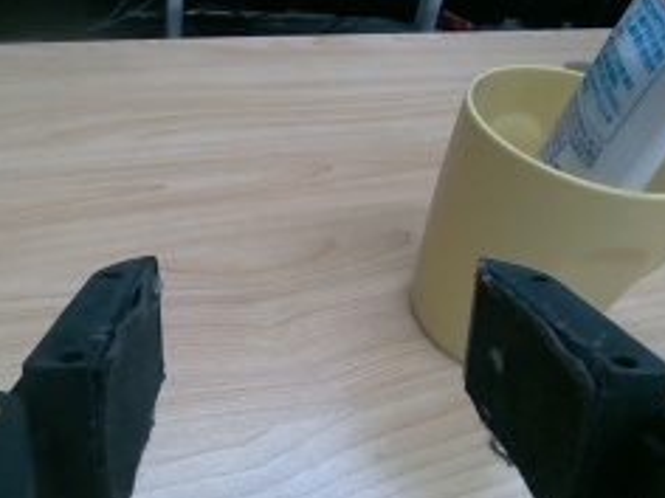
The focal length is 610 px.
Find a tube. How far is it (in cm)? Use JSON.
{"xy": [646, 66], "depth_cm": 16.7}
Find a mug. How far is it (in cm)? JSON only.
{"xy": [562, 229], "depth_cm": 19.5}
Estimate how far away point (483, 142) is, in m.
0.201
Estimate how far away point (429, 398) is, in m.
0.245
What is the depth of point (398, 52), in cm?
48.0
